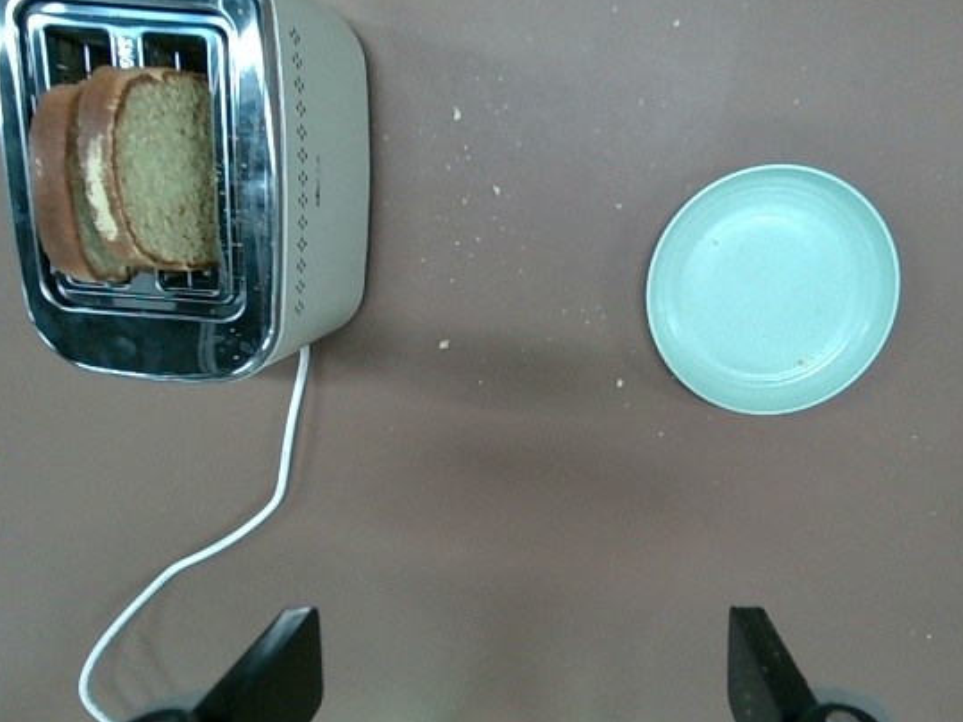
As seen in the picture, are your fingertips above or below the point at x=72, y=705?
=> above
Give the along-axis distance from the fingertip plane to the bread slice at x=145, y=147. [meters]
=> 0.200
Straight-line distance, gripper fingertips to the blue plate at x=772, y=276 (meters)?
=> 0.447
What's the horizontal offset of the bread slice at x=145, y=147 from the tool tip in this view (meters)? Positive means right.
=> -0.207
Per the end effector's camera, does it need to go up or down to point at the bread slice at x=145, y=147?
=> up
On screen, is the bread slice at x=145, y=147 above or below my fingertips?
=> above
